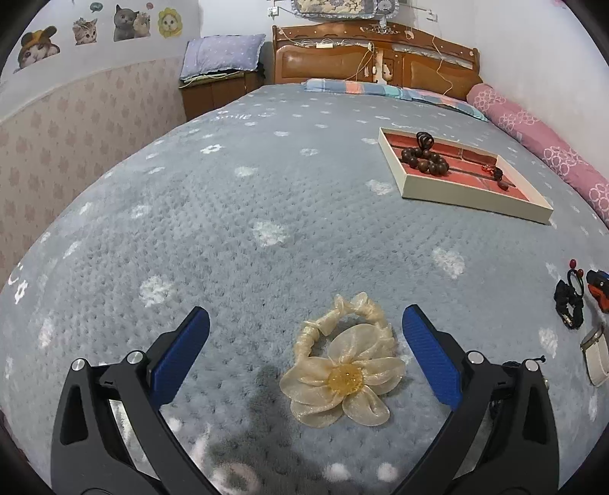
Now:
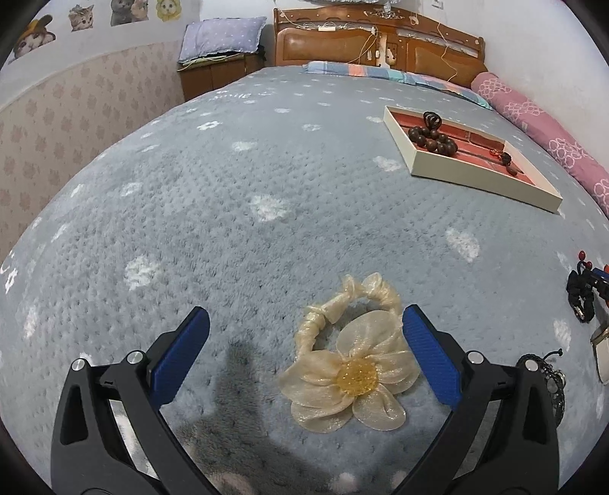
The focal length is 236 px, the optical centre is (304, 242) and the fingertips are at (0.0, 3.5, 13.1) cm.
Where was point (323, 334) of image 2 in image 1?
[317, 345]
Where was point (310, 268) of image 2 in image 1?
[307, 288]
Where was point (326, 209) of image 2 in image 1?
[322, 234]
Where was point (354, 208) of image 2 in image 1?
[347, 232]
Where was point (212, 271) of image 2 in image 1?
[221, 291]
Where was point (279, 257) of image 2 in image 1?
[280, 279]
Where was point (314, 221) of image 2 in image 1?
[310, 246]
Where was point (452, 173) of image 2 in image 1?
[442, 194]
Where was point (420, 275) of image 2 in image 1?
[406, 293]
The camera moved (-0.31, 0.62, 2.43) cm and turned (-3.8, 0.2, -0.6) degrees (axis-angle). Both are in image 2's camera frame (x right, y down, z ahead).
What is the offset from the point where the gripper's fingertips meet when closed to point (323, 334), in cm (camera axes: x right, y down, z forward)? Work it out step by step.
In image 1: (317, 345)
Lens distortion: small
With the camera's turn undone = (317, 345) rotated by (3.8, -0.2, 0.6) degrees = (315, 327)
Disparity in x = 315 - 323 = -8 px, too small to triangulate
Depth by eye ≈ 13.2 cm
Right of the camera ≈ 1.1 cm
Down from the camera ≈ 5.4 cm
Offset = (right, down, depth) - fingertips = (1.1, 5.4, 13.2) - (0.0, 3.5, 13.1) = (1.1, 1.9, 0.1) cm
Between the fingers? no
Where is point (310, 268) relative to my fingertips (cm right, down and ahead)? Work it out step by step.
In image 1: (307, 288)
Lens distortion: small
With the camera's turn undone = (307, 288) rotated by (3.8, -0.2, 0.6) degrees = (306, 272)
Disparity in x = 306 - 310 = -4 px, too small to triangulate
Depth by eye ≈ 16.8 cm
Right of the camera = (x - centre x) · depth / focal length = (310 - 304) · 16.8 / 236 = 0.4 cm
Down from the camera = (y - centre y) · depth / focal length = (268 - 242) · 16.8 / 236 = 1.9 cm
Offset = (right, down, depth) - fingertips = (0.4, 1.9, 16.8) - (0.0, 3.5, 13.1) = (0.4, -1.6, 3.7) cm
Between the fingers? no
